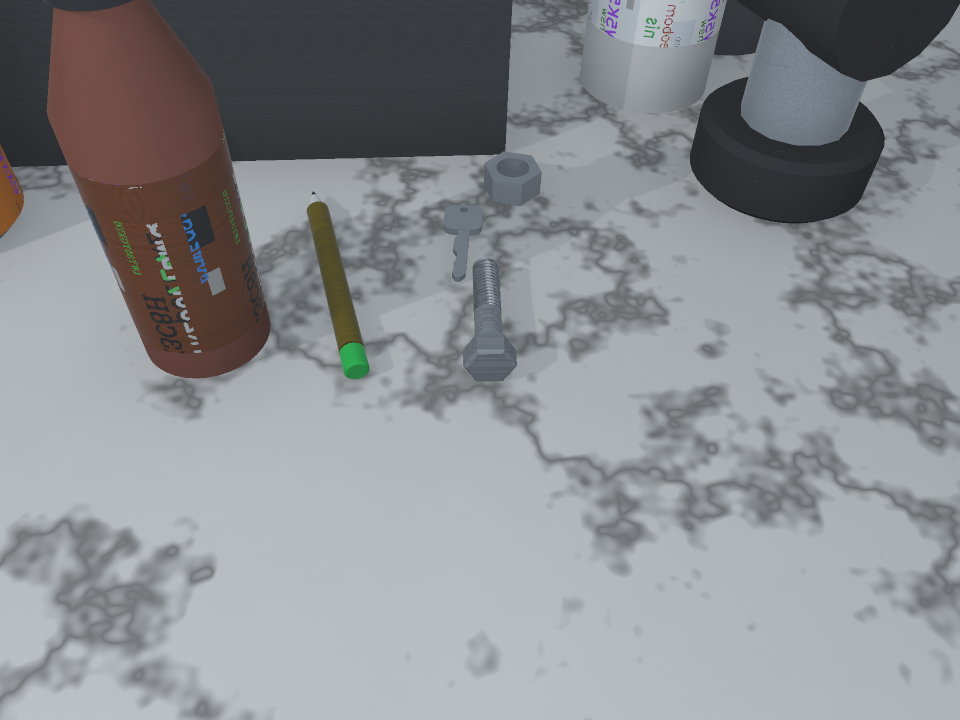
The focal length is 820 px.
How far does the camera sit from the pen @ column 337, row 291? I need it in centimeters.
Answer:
Looks like 35.3 centimeters.
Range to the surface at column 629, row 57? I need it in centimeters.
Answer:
About 45.2 centimeters from the camera.
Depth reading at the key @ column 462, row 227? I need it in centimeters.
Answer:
I'd say 39.4 centimeters.
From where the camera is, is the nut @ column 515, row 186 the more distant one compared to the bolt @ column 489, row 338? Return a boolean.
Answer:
True
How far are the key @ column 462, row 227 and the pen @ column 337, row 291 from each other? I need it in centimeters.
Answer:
Just about 7.6 centimeters.
